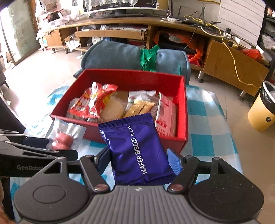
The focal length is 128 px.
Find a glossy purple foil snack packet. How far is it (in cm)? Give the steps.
Pixel: (137, 148)
Edges: (110, 160), (162, 145)
Size in the image = √((162 - 110)² + (160 - 145)²) = 54 px
Real size ≈ 5.9 cm
Distance from the camera = focal length · real size / size in the image = 128 · 5.9 / 54 = 14.0 cm
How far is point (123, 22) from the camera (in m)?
0.670
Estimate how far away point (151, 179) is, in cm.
11.7
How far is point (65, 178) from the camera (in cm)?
5.7
